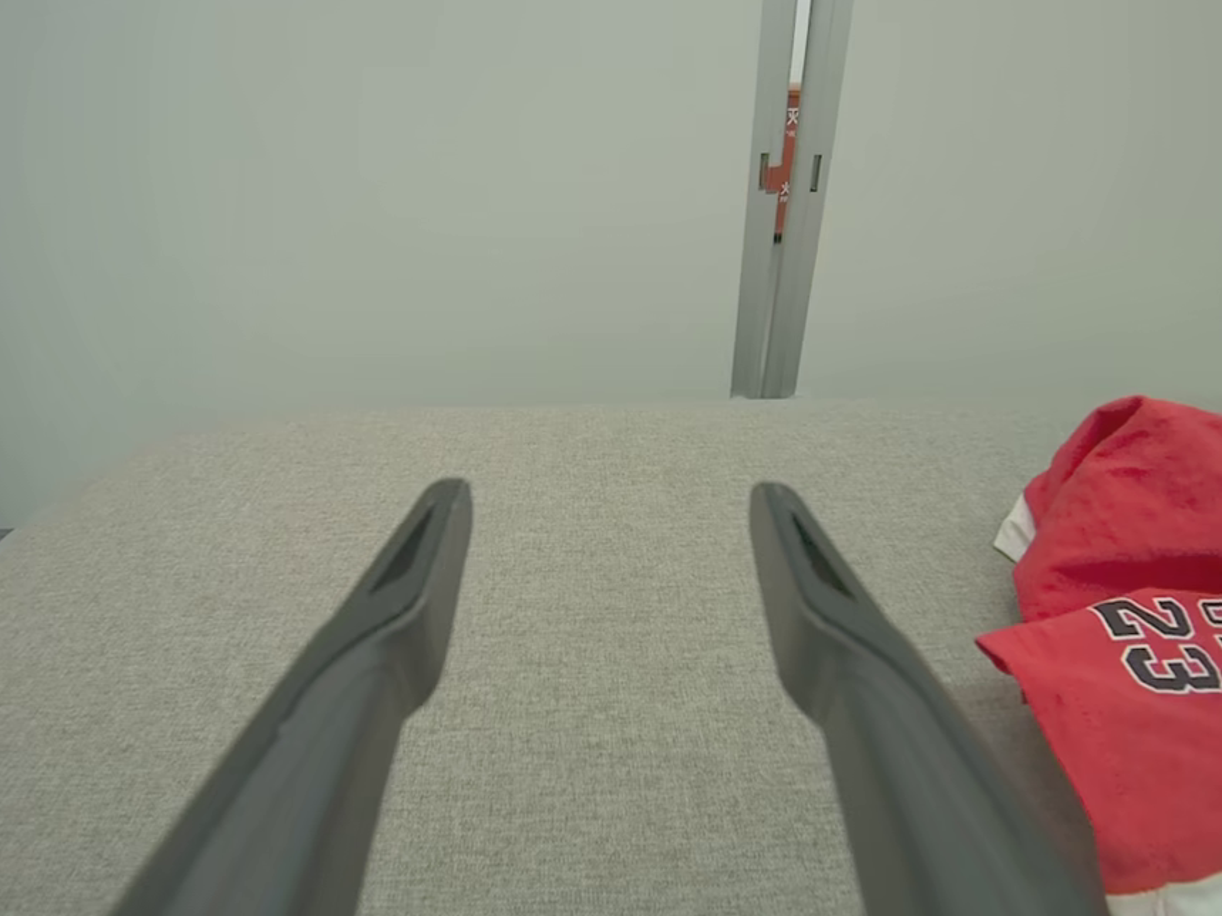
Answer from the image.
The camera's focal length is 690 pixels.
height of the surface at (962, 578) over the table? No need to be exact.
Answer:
0.00 meters.
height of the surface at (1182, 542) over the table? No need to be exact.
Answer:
0.05 meters.
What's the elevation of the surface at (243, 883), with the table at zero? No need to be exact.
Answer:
0.15 meters.
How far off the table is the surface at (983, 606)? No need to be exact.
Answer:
0.00 meters.
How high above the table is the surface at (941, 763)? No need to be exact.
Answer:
0.15 meters.
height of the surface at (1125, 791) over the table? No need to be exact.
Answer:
0.03 meters.
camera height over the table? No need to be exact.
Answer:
0.21 meters.
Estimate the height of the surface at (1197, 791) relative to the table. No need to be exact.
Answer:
0.03 meters.
